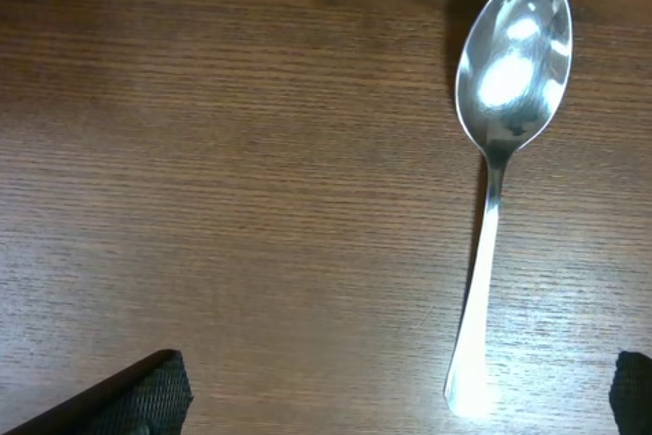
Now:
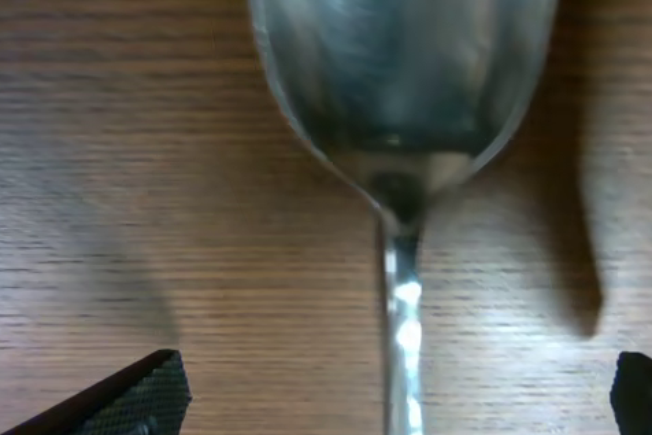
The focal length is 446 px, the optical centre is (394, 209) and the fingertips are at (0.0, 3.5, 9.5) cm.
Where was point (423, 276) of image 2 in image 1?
[502, 200]
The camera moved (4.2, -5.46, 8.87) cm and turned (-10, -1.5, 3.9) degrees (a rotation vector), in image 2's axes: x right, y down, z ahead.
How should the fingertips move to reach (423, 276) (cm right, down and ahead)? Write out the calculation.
Same point in image 1: (502, 200)
Lens distortion: small
Without the rotation = (502, 200) rotated by (10, 1.5, -3.9) degrees = (513, 113)
Disparity in y = 113 − 276 = -163 px
Pixels from centre = 113 − 209 = -96 px
Depth = (focal length × move down − pixels from centre × move ahead) / disparity = (446 × (-5.46) − (-96) × 8.87) / (-163) = (-2435.16 − (-851.52)) / (-163) = -1583.64 / (-163) = 9.7 cm
Right of the camera = (x − centre x) × depth / focal length = (423 − 394) × 9.7 / 446 = 0.6 cm
Down from the camera = (y − centre y) × depth / focal length = (276 − 209) × 9.7 / 446 = 1.5 cm
Offset = (right, down, depth) − fingertips = (0.6, 1.5, 9.7) − (0.0, 3.5, 9.5) = (0.6, -2.0, 0.2) cm
Between the fingers? maybe
